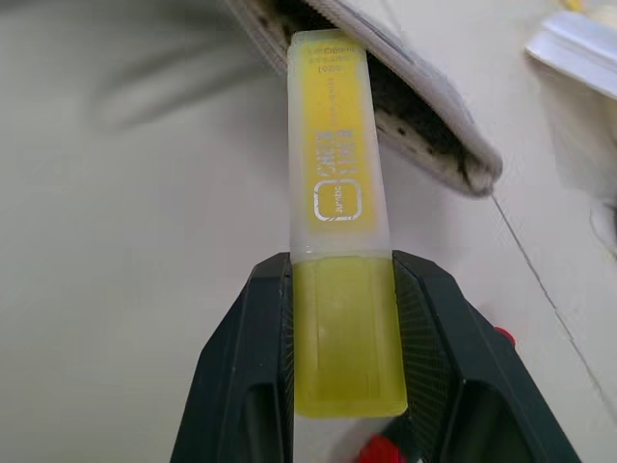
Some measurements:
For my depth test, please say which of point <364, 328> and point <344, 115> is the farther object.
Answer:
Point <344, 115>
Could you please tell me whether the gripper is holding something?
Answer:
Yes, it is.
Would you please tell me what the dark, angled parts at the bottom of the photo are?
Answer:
They are the fingers of the gripper.
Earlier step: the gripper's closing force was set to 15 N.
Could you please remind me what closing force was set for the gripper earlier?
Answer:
The gripper's closing force was set to 15 N.
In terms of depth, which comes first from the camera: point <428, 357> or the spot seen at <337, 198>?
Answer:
Point <428, 357>
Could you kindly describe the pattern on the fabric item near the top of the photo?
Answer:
Dark spots on a light background.
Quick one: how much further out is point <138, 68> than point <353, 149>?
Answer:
78 mm
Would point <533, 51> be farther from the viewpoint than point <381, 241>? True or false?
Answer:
True
